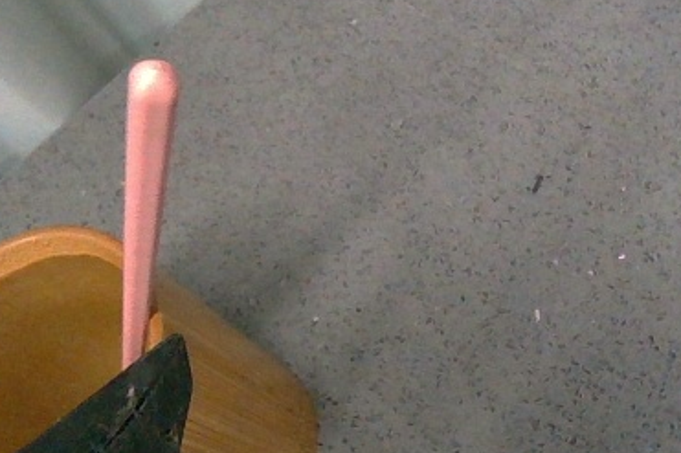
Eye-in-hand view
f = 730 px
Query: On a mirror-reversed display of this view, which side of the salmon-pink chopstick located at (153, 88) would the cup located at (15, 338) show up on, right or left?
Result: right
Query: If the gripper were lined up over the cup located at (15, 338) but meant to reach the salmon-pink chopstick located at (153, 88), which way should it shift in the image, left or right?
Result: right
